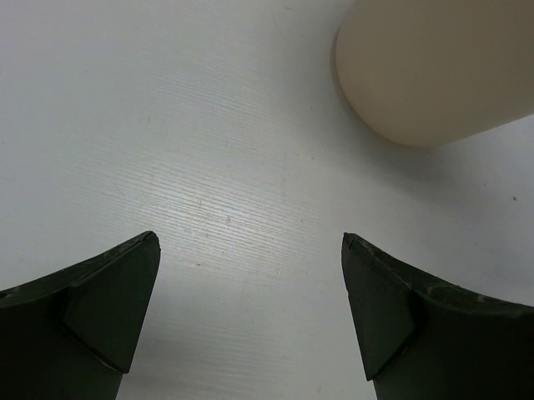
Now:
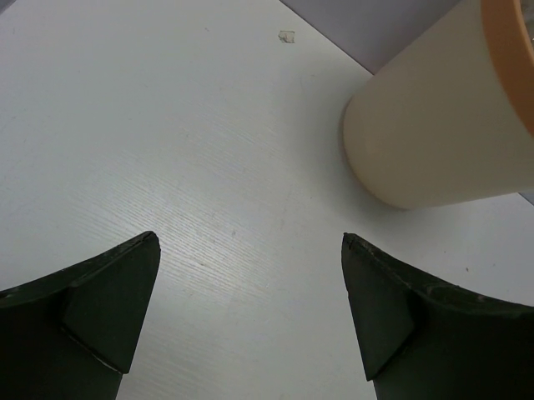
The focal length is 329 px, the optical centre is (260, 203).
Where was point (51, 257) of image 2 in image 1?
hidden
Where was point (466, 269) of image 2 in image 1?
[514, 200]
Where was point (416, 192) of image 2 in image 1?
[439, 124]
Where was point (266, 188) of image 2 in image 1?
[257, 160]
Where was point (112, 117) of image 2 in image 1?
[55, 118]
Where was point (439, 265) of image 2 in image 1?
[480, 202]
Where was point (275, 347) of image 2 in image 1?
[302, 336]
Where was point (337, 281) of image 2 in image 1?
hidden
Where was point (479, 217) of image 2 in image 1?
[522, 135]
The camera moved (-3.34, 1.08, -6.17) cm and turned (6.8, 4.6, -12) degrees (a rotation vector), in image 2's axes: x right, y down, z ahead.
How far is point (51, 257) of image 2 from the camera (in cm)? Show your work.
Same point in image 1: hidden, so can't triangulate
Depth by eye: about 30.3 cm
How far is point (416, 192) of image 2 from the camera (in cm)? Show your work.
Same point in image 1: (439, 124)
Lens distortion: small
With the camera's turn undone = (439, 124) rotated by (-6.8, -4.6, 12) degrees = (412, 200)
Parallax in y = 200 - 192 = 8 px, too small to triangulate
Depth by eye: about 40.9 cm
